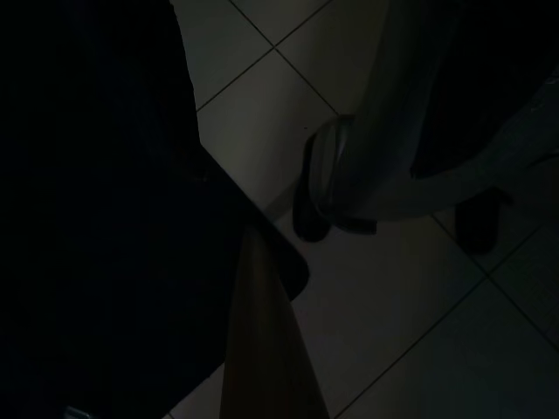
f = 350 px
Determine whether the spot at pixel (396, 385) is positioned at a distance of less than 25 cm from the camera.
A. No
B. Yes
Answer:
A.
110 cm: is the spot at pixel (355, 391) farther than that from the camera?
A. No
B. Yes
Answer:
A.
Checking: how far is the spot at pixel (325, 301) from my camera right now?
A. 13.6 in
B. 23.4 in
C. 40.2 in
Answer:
B.
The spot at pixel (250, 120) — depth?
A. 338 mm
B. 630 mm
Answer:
B.
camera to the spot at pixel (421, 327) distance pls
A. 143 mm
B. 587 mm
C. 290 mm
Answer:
B.
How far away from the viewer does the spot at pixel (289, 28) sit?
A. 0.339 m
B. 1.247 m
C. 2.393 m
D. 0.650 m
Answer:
D.
